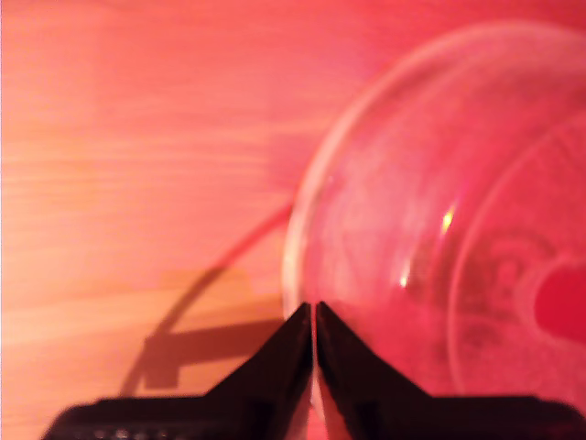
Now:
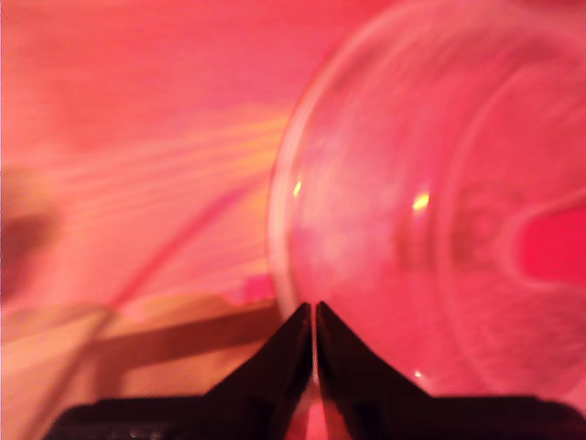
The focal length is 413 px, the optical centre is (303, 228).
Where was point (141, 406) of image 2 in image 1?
on the gripper
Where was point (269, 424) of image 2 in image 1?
on the gripper
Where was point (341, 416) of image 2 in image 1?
on the gripper
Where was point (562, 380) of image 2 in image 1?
out of view
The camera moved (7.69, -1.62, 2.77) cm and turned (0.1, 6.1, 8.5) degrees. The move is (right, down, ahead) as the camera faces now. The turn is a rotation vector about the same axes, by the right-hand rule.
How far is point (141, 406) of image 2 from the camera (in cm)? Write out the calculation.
Match in image 1: it moves with the camera, so can't triangulate
Depth ≈ 5.7 cm
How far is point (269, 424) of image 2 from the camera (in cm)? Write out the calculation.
Match in image 1: it moves with the camera, so can't triangulate
Depth ≈ 6.9 cm
